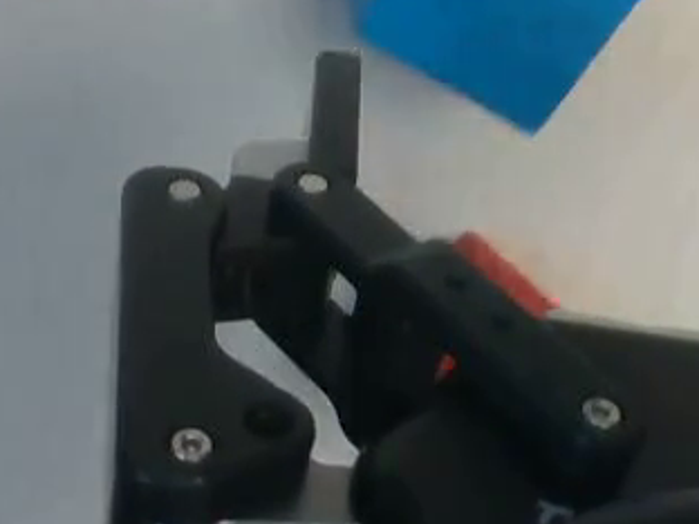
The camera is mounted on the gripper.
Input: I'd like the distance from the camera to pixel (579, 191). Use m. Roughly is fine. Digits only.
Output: 0.38
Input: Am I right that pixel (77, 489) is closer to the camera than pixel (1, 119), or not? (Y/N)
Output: N
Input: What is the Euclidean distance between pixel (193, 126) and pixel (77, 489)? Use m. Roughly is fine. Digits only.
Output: 0.14
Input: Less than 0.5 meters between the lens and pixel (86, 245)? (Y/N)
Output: Y
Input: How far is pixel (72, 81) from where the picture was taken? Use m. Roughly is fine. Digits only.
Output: 0.35
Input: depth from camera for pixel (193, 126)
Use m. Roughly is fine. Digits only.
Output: 0.36
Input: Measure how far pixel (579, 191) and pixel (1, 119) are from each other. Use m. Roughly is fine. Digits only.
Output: 0.15
